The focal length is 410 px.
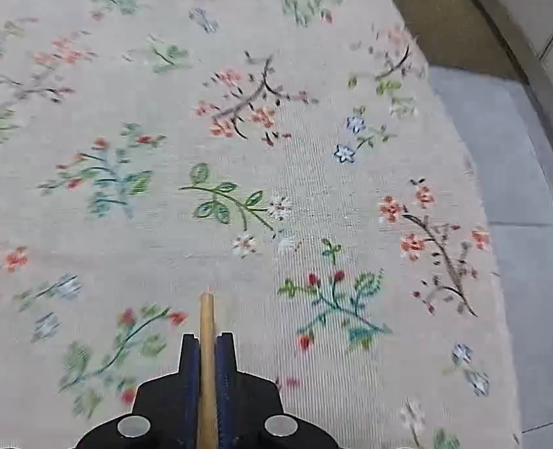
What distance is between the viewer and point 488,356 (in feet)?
0.47

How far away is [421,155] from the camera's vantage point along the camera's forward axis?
0.18 m

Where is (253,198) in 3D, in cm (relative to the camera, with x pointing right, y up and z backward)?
(-0.9, 1.0, -16.4)

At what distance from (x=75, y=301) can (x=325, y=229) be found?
101mm

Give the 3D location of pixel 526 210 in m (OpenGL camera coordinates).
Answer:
(0.401, 0.027, -0.560)

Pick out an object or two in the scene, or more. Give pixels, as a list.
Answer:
- pale wooden chopstick (208, 410)

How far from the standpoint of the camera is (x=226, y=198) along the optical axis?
163 mm

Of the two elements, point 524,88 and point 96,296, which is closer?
point 96,296

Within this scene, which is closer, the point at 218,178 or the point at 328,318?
the point at 328,318

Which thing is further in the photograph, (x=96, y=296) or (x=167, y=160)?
(x=167, y=160)

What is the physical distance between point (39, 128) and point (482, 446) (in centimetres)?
24.1

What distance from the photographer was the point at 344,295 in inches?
5.89

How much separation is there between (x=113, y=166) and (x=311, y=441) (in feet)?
0.46

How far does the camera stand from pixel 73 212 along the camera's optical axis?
155 mm

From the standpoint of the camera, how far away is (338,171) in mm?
173

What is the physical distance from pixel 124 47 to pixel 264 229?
0.13 meters

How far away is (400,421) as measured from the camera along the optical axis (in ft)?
0.43

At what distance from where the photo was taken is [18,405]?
120 millimetres
